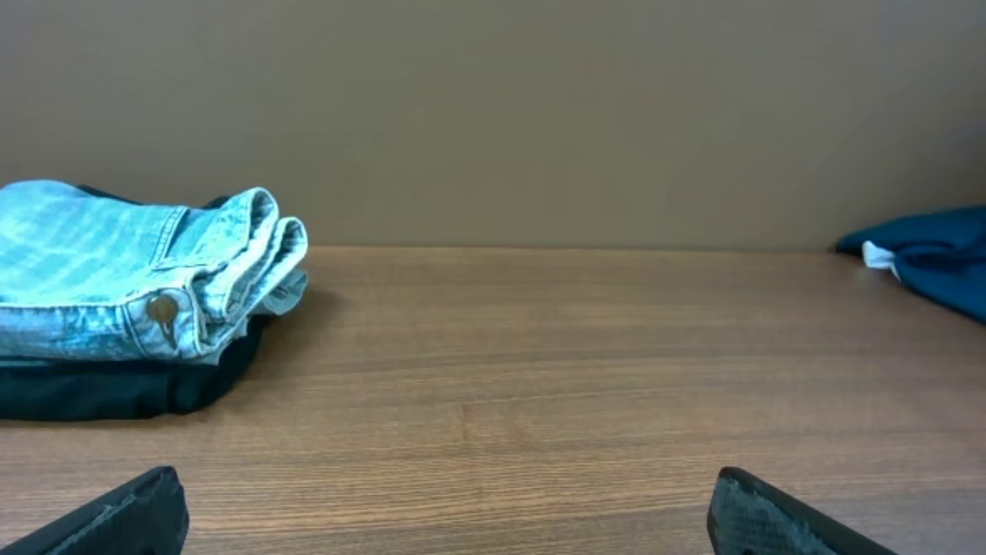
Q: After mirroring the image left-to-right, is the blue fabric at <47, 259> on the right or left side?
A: right
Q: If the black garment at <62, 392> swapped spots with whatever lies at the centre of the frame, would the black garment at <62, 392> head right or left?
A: right
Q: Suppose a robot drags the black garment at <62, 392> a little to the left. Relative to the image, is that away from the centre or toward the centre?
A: away from the centre
